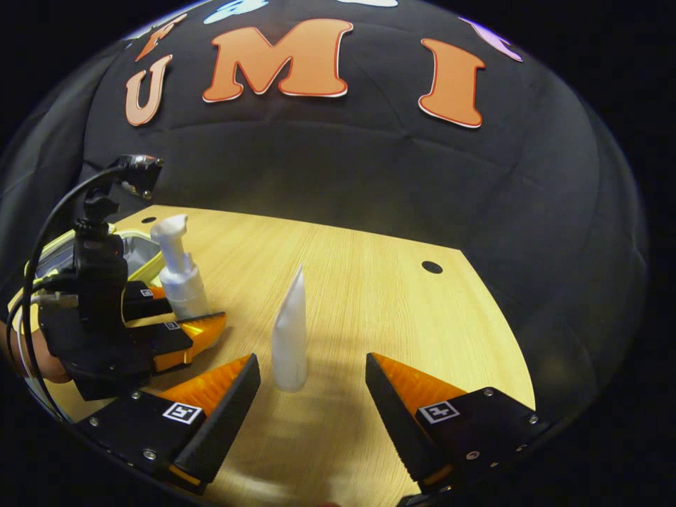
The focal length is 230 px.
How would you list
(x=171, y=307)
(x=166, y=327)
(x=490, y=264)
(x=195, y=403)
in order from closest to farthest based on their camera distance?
1. (x=195, y=403)
2. (x=166, y=327)
3. (x=171, y=307)
4. (x=490, y=264)

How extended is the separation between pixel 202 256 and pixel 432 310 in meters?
0.457

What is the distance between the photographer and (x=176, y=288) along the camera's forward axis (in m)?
0.171

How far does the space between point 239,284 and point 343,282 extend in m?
0.181

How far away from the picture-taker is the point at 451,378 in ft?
0.743

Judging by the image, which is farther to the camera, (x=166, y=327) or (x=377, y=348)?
(x=377, y=348)

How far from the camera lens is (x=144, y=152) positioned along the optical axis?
1.458 feet

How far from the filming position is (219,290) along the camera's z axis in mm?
330

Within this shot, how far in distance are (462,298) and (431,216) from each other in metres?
0.248

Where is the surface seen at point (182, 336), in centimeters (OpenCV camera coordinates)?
(-13.4, 8.2, 14.9)

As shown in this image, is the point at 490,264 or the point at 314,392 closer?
the point at 314,392

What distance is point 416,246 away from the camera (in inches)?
21.79

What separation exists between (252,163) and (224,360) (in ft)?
1.609

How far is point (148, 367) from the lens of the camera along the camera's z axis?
9.8 centimetres

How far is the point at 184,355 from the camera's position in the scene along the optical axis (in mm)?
140

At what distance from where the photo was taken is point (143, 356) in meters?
0.102

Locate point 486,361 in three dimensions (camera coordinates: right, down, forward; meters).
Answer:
(0.236, 0.181, 0.249)
